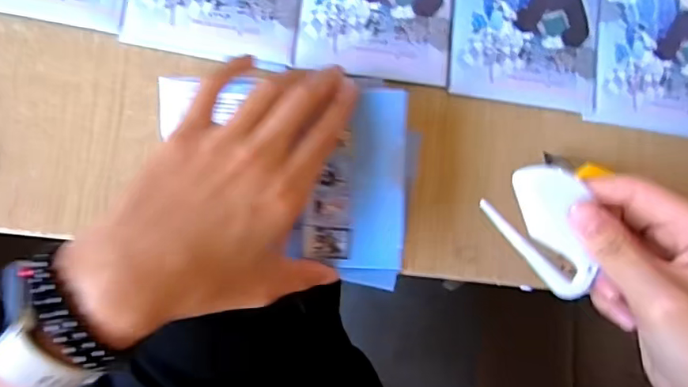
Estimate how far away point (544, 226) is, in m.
0.273
